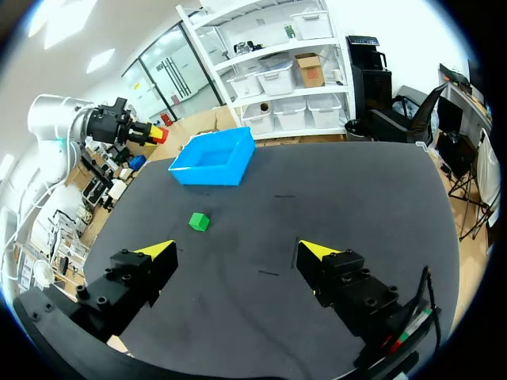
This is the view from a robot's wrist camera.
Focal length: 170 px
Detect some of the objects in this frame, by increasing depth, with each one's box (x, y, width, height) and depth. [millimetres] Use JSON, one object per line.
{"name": "green cube", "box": [189, 212, 21, 20], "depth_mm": 345}
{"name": "blue plastic bin", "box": [169, 127, 86, 59], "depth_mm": 530}
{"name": "cardboard box", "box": [295, 53, 30, 35], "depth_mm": 932}
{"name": "clear plastic storage box", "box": [254, 60, 41, 36], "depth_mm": 1089}
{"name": "white storage shelf", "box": [232, 85, 117, 23], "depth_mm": 1137}
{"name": "clear plastic storage box", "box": [307, 94, 40, 35], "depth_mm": 1192}
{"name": "clear plastic storage box", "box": [227, 67, 36, 31], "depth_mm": 1305}
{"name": "clear plastic storage box", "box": [273, 97, 34, 34], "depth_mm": 1353}
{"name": "clear plastic storage box", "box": [242, 103, 32, 32], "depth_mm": 1536}
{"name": "white storage shelf", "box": [253, 116, 93, 24], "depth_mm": 1555}

